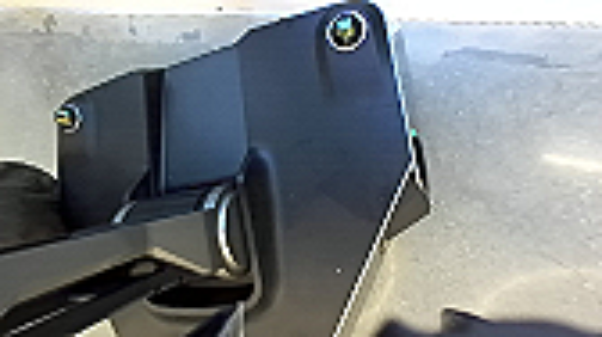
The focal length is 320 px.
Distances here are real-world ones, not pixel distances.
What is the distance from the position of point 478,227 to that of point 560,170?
0.596 feet

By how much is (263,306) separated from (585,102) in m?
0.675

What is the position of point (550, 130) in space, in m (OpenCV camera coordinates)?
(0.476, -0.071, 0.613)

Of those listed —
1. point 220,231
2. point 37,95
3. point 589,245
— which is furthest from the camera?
point 37,95

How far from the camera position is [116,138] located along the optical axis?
1.942ft

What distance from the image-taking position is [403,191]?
413 millimetres

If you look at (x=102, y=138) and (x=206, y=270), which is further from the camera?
(x=102, y=138)

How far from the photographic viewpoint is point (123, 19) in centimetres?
92.0

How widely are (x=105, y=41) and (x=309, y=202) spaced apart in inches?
34.23

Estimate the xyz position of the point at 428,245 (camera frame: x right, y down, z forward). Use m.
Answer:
(0.266, 0.161, 0.672)

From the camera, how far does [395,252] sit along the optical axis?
692 millimetres

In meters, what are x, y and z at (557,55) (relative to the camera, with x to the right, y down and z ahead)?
(0.486, -0.213, 0.609)

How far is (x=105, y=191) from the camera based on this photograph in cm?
58.8

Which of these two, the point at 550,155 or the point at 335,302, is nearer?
the point at 335,302

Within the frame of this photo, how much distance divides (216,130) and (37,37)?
3.037ft

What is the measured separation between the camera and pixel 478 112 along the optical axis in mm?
649

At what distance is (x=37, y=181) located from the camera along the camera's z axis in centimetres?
59.2

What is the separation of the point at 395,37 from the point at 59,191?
753 mm

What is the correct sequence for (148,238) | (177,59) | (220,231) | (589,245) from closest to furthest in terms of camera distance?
(148,238) → (220,231) → (589,245) → (177,59)

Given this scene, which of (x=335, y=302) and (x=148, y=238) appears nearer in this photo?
(x=148, y=238)

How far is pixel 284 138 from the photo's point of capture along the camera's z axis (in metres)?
0.468

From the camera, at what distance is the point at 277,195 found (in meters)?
0.460

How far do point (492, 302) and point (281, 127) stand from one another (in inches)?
21.55
